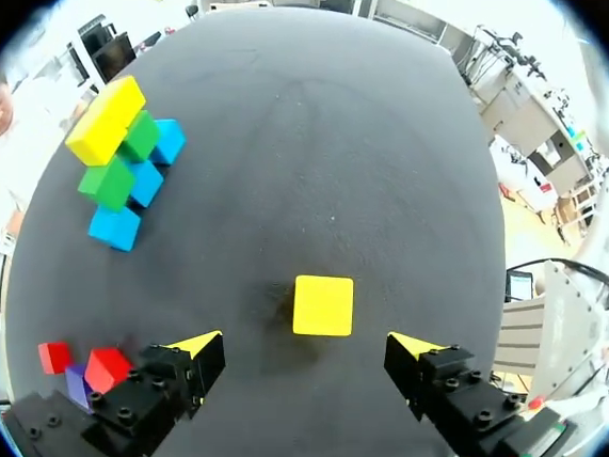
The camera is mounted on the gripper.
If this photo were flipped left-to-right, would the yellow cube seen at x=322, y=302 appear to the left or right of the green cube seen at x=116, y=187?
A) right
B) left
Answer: B)
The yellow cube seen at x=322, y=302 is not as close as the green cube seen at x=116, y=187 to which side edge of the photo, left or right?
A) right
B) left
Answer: B)
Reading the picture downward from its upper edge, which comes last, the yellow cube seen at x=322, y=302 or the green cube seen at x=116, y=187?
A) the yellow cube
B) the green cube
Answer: A)
